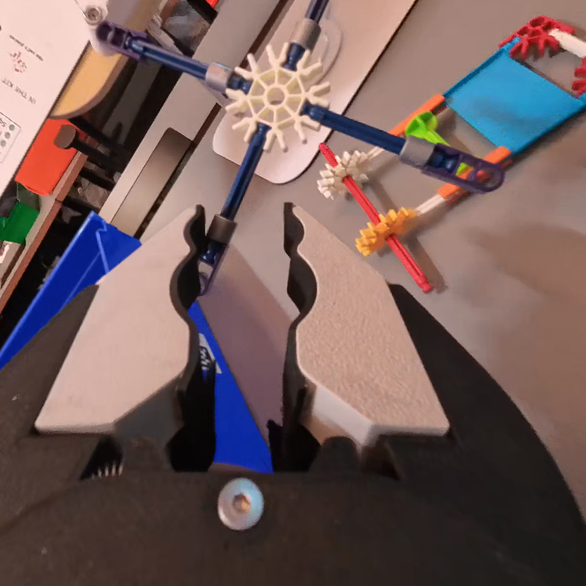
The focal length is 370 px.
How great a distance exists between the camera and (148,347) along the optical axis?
75 millimetres

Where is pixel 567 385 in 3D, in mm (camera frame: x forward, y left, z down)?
(176, -111, 35)

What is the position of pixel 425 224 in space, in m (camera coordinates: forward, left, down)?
(0.229, -0.076, -0.044)

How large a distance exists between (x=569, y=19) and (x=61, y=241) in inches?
77.07

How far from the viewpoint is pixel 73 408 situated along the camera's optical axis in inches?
2.49

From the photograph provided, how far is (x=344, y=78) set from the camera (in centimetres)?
29.7

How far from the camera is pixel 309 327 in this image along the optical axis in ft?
0.275

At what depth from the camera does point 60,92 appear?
21.3cm

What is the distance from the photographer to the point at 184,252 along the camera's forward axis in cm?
10.1

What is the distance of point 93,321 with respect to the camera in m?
0.079

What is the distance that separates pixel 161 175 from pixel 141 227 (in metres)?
0.075

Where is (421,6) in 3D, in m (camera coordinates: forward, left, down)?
(0.273, -0.097, -0.222)

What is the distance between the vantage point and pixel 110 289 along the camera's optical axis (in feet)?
0.285

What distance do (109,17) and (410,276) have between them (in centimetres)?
23.6

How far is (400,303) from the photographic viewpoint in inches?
3.65

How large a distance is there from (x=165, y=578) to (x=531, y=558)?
46 mm
